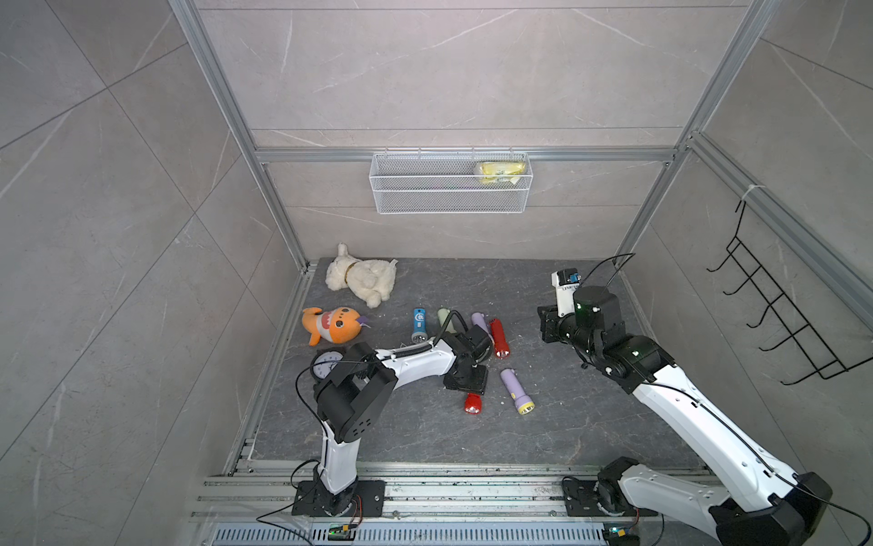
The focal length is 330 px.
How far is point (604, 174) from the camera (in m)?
1.003
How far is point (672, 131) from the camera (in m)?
0.902
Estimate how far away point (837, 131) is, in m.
0.574
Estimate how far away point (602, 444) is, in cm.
83.2
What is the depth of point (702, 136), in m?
0.864
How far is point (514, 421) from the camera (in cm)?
86.8
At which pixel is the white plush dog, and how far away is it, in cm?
(373, 280), 104.4 cm
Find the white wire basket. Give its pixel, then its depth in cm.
(474, 182), 91.8 cm
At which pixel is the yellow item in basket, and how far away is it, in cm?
(496, 171), 86.1 cm
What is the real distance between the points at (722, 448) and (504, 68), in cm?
83.5
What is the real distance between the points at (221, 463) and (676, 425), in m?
0.991
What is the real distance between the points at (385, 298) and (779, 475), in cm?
94.9
